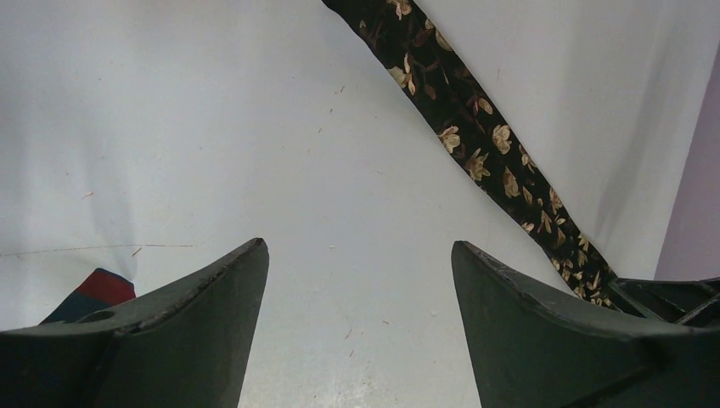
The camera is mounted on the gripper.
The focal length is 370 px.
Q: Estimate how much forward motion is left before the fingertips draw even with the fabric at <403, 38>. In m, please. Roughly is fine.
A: 0.16 metres.
